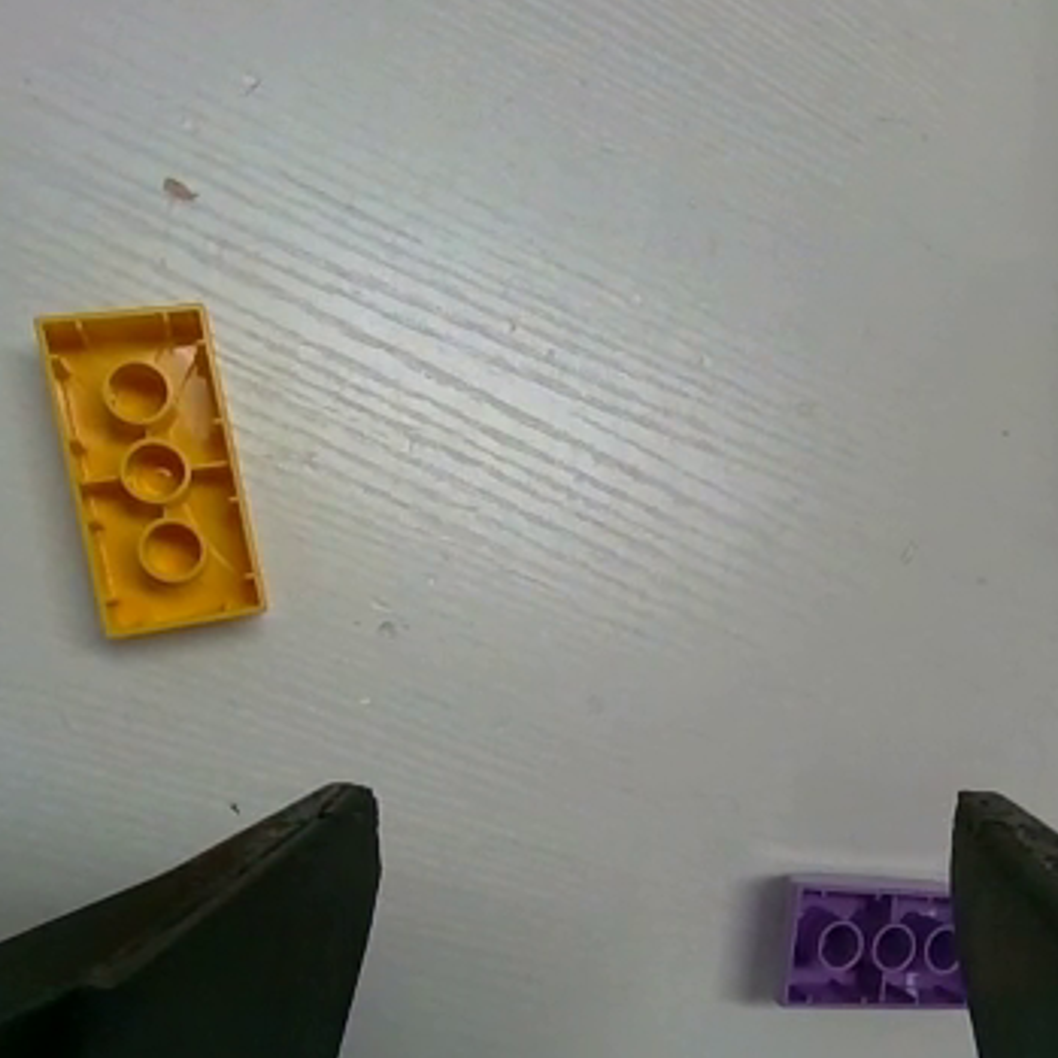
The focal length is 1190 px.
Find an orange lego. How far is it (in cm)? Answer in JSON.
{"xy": [134, 380], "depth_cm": 23.9}
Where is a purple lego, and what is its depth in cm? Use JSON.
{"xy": [868, 941], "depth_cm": 31.0}
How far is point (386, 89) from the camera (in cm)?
27.2
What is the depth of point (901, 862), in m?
0.336
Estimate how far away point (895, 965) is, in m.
0.312
